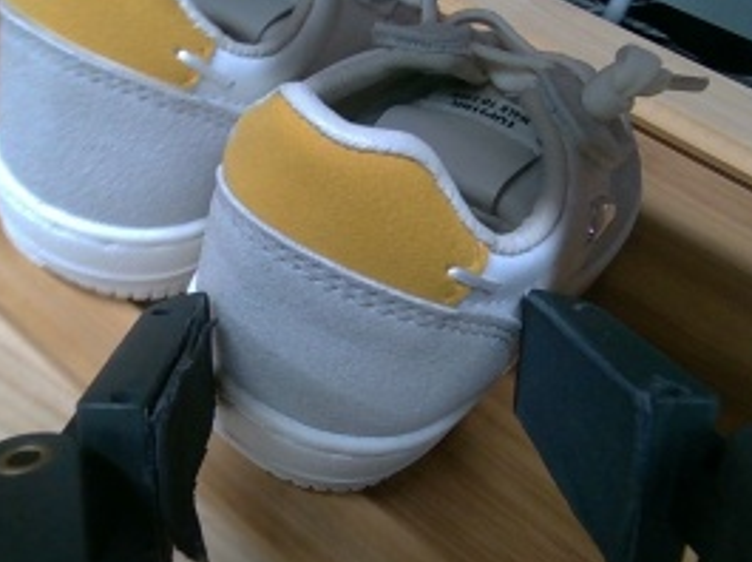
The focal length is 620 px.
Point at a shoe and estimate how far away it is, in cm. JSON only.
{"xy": [429, 191], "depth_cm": 7.9}
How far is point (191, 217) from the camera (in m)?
0.131
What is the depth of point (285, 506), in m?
0.124
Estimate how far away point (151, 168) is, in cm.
12.2
